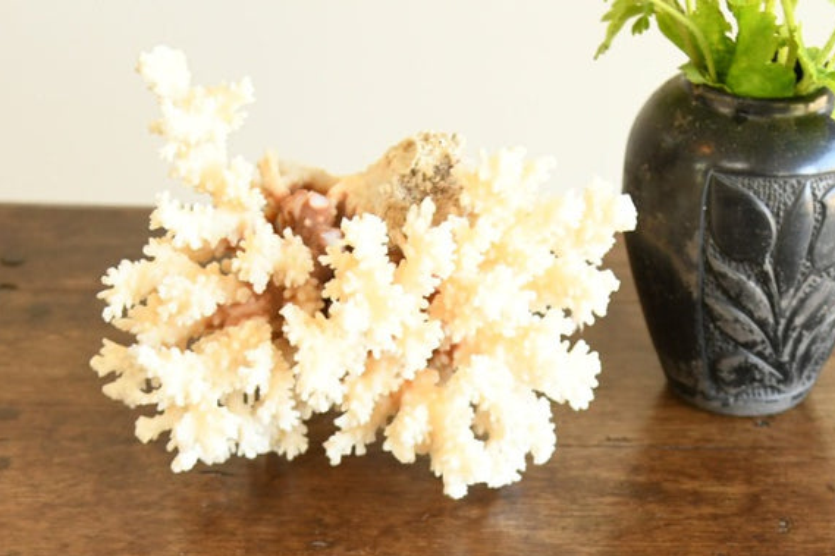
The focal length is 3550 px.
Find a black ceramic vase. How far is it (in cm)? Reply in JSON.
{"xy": [750, 236], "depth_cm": 147.5}
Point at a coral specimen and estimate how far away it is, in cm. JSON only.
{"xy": [357, 300], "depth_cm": 141.2}
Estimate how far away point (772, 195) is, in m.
1.464
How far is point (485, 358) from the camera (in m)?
1.434
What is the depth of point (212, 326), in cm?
146.3
